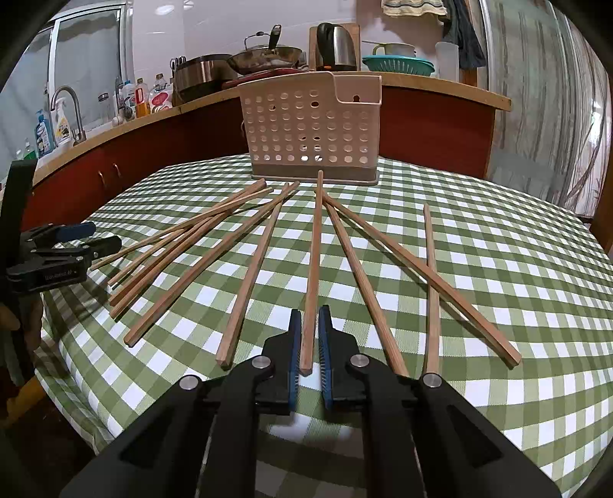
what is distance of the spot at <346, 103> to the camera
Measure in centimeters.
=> 22.3
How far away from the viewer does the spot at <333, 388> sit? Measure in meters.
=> 0.070
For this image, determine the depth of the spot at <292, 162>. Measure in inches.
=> 11.6
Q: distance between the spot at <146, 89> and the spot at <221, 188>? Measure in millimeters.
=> 1179
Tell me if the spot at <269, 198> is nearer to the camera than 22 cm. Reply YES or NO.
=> NO
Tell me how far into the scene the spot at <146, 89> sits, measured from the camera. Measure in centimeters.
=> 77.6
